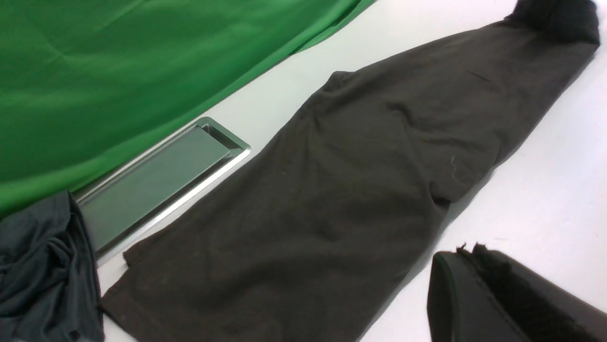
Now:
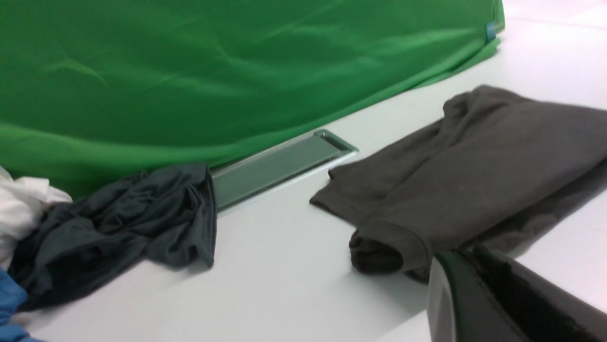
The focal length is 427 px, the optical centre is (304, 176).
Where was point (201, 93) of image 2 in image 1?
[39, 109]
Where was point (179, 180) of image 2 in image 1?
[37, 233]
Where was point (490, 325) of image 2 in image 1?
on the gripper
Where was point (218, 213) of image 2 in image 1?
[98, 261]
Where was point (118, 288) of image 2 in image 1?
out of view
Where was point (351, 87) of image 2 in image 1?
[229, 61]
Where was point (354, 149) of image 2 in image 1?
[246, 146]
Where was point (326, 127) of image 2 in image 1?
[209, 114]
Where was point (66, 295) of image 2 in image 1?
out of view
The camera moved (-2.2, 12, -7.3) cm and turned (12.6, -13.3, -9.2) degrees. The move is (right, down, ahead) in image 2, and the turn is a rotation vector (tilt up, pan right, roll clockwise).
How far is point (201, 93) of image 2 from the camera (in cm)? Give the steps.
Match in image 1: (39, 109)
Lens distortion: small
With the camera's turn undone = (39, 109) rotated by (-12.6, 13.3, 9.2) degrees = (169, 176)
Parallax in y = 176 - 93 = 83 px
Pixels from centre = 176 - 176 = 0 px
Depth = (focal length * move down - pixels from centre * move ahead) / parallax = (427 * 12 - 0 * (-7.3)) / 83 = (5124 - 0) / 83 = 5124 / 83 = 61.7 cm
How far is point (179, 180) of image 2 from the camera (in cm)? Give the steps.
Match in image 1: (37, 233)
Lens distortion: small
With the camera's turn undone = (37, 233) rotated by (-12.6, 13.3, 9.2) degrees = (139, 287)
Parallax in y = 287 - 180 = 107 px
Pixels from centre = 287 - 176 = 111 px
Depth = (focal length * move down - pixels from centre * move ahead) / parallax = (427 * 12 - 111 * (-7.3)) / 107 = (5124 - (-810.3)) / 107 = 5934.3 / 107 = 55.5 cm
